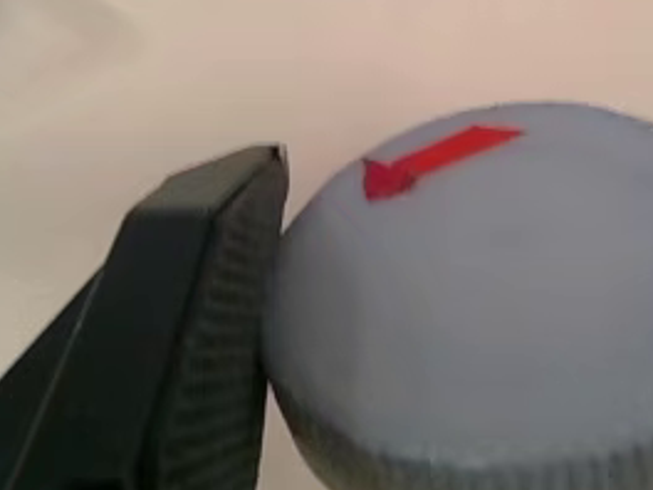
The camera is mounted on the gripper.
**depth of the lid at column 528, row 315
[a] 138 mm [b] 43 mm [c] 78 mm [d] 247 mm**
[c] 78 mm

**In the actual world, the spot at column 555, row 134 is how far from the lid at column 528, row 315?
[a] 11 mm [b] 108 mm [c] 24 mm [d] 51 mm**
[c] 24 mm

**What's the distance from my viewpoint to the spot at column 555, row 134?
[a] 47 mm [b] 94 mm**
[b] 94 mm

**Find the depth of the spot at column 525, row 392.
[a] 124 mm [b] 72 mm**
[b] 72 mm

**What is the distance between the spot at column 627, row 404 and the spot at column 525, row 392, measured point to point?**
7 mm.

**How far is the spot at column 627, row 404 from me, looking through this camera?
[a] 70 mm [b] 22 mm [c] 32 mm [d] 47 mm**
[a] 70 mm

**Say how far the spot at column 260, row 416 is from the spot at column 213, row 169.
[a] 75 mm [b] 138 mm [c] 22 mm [d] 40 mm**
[c] 22 mm

